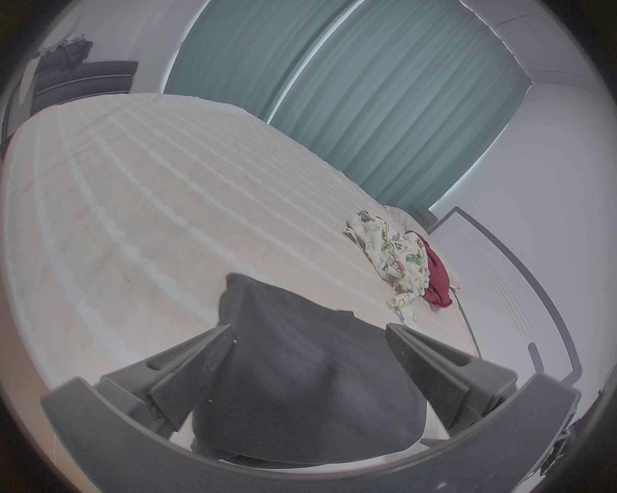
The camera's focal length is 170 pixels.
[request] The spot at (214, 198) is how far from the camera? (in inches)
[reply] 10.0 inches from the camera.
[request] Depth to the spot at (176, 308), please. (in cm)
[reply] 12.7 centimetres or so.
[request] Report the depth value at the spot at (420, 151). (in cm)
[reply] Close to 121.0 centimetres.
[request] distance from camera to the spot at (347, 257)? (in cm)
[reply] That's 36.9 centimetres.
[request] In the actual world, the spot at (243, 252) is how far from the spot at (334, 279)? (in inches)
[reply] About 6.3 inches.
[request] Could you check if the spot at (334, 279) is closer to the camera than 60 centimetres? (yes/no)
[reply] yes
